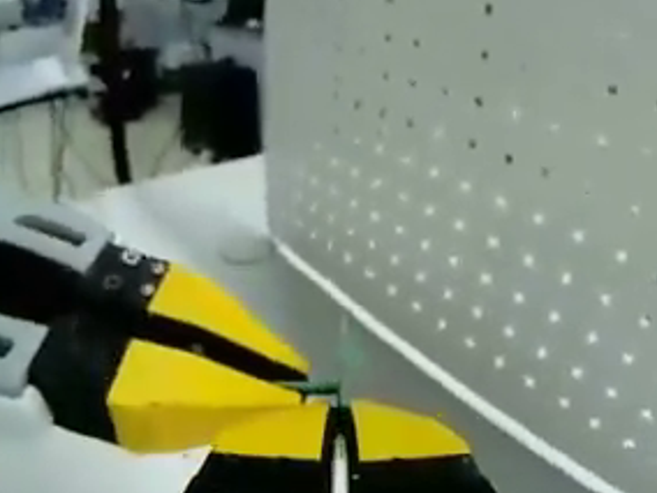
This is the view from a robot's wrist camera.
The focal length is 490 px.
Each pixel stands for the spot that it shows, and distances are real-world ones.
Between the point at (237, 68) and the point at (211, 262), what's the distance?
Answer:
My estimate is 2306 mm.
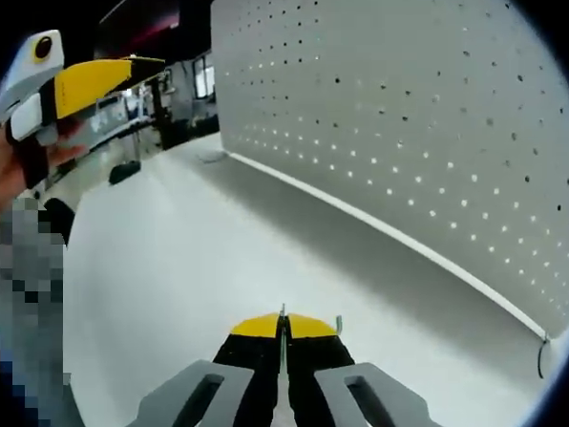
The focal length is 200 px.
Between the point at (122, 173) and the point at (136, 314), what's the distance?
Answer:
My estimate is 412 mm.
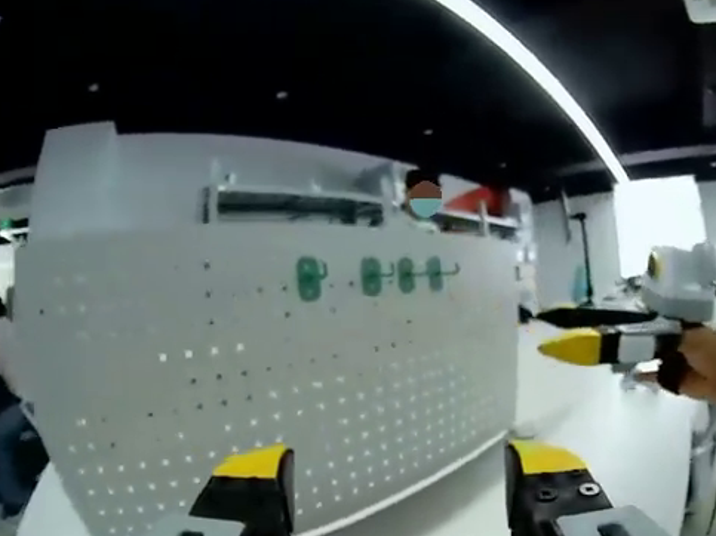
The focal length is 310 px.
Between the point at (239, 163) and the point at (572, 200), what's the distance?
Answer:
My estimate is 5036 mm.
